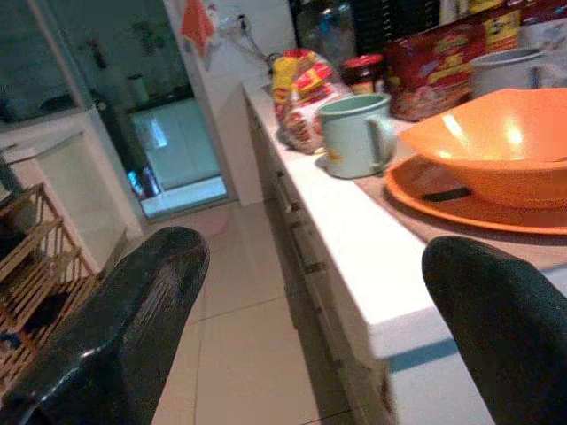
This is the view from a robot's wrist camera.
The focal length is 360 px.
the table at (354, 257) or the spot at pixel (299, 354) farther away ... The spot at pixel (299, 354)
the spot at pixel (492, 398) distance to camera ... 3.0 in
range to the mug at (354, 133) ... 15.4 in
the spot at pixel (382, 59) → the orange plate at (443, 190) length ... 12.7 in
the orange plate at (443, 190) camera depth ... 12.6 in
direct distance the table at (354, 257)–the spot at pixel (492, 398) ... 8.1 in
